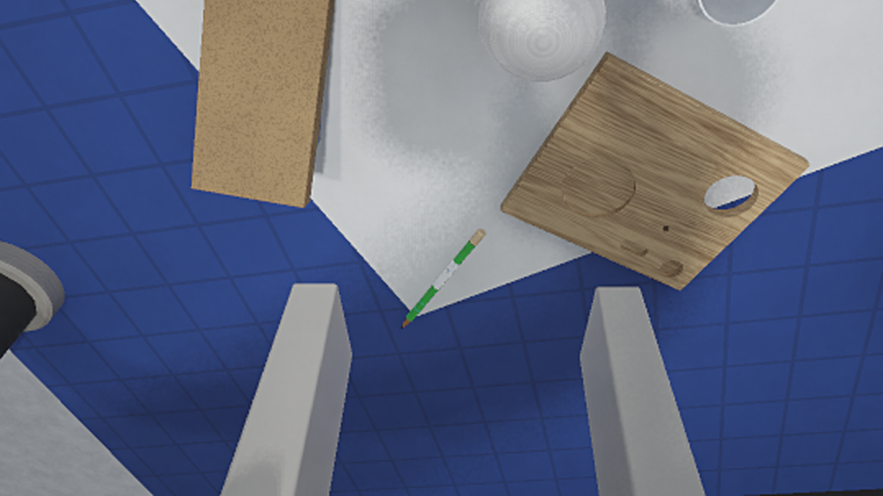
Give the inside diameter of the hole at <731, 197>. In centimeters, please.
Around 4 centimetres
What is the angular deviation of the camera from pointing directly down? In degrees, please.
Around 42°
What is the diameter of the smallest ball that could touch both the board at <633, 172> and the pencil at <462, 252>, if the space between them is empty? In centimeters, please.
Around 3 centimetres
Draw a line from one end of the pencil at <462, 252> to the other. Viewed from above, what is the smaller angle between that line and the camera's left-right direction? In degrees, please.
Around 60°
